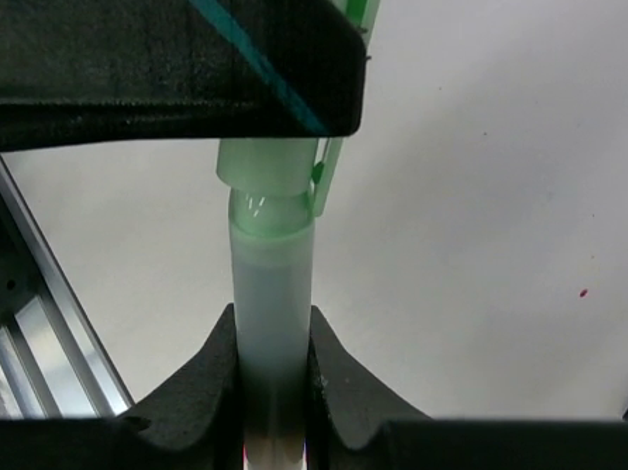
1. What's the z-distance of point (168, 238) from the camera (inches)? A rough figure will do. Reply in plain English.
The image puts point (168, 238) at a depth of 12 inches.
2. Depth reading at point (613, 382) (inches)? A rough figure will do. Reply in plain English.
The distance between the lens and point (613, 382) is 9 inches.
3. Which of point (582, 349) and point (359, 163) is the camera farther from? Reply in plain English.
Ranking point (582, 349) and point (359, 163) by depth, the farther comes out as point (359, 163).
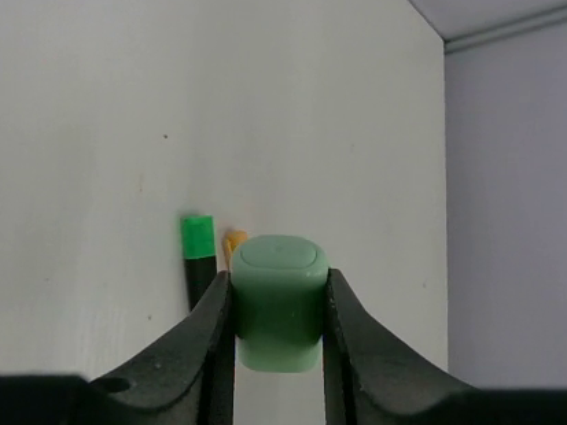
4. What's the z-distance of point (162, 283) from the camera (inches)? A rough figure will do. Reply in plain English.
The image puts point (162, 283) at a depth of 16 inches.
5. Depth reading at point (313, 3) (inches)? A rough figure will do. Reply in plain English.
The distance between the lens and point (313, 3) is 24 inches.
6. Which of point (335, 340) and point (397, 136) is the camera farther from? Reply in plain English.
Ranking point (335, 340) and point (397, 136) by depth, the farther comes out as point (397, 136).
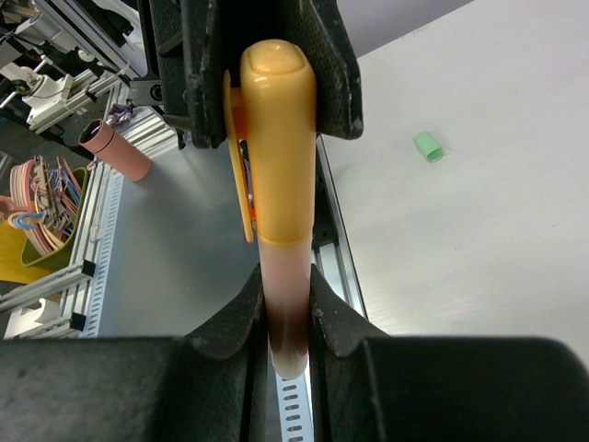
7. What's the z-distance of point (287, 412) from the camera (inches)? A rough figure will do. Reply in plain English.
The image puts point (287, 412) at a depth of 17 inches.
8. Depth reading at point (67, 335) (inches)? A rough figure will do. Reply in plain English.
The distance between the lens and point (67, 335) is 26 inches.
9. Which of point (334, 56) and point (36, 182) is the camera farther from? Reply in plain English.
Ranking point (334, 56) and point (36, 182) by depth, the farther comes out as point (36, 182).
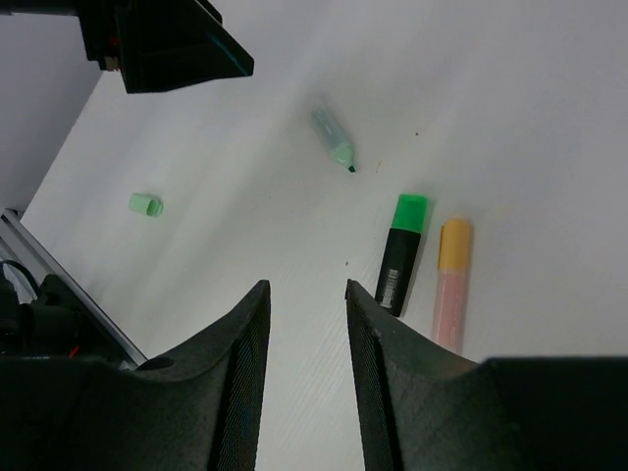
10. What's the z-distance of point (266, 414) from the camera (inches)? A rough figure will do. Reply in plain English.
The image puts point (266, 414) at a depth of 14 inches.
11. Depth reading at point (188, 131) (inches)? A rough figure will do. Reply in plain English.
The distance between the lens and point (188, 131) is 19 inches.
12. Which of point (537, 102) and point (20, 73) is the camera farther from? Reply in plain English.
Ranking point (537, 102) and point (20, 73) by depth, the farther comes out as point (20, 73).
